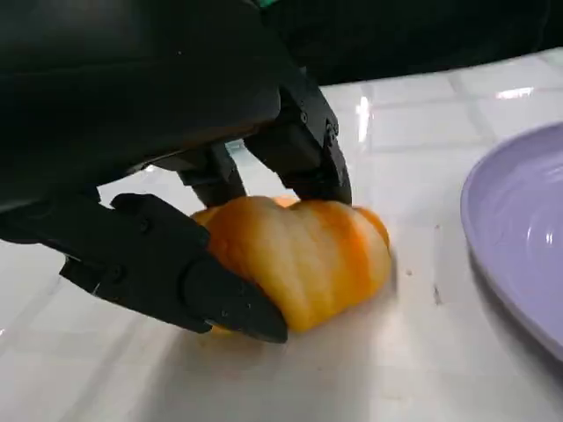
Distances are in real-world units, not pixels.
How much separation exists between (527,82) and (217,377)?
1.181ft

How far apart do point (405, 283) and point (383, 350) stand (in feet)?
0.12

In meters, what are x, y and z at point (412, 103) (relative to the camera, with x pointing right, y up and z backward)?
(0.119, 0.104, -0.328)

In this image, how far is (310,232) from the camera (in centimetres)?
13.5

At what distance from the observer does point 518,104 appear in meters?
0.28

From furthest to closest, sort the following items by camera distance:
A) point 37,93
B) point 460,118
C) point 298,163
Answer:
1. point 460,118
2. point 298,163
3. point 37,93

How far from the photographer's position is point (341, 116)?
33.5cm

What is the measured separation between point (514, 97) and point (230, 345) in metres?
0.31

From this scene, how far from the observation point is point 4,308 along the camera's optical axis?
20.1cm

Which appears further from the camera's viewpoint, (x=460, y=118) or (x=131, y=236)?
(x=460, y=118)

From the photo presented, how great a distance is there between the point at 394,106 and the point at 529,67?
15.0 cm

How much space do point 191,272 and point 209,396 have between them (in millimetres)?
70

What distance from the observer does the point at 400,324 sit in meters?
0.14

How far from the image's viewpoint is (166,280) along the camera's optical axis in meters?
0.09

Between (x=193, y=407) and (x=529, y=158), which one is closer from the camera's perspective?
(x=193, y=407)

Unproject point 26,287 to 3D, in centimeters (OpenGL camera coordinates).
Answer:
(-16.1, -4.7, -21.3)

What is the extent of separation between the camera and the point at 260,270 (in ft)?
0.40

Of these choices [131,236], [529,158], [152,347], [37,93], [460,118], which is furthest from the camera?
[460,118]

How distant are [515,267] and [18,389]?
0.23 metres

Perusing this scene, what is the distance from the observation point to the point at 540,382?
11.6cm

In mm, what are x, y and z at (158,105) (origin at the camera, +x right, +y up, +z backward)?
(-23, 20, -64)

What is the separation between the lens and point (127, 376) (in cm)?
14.9
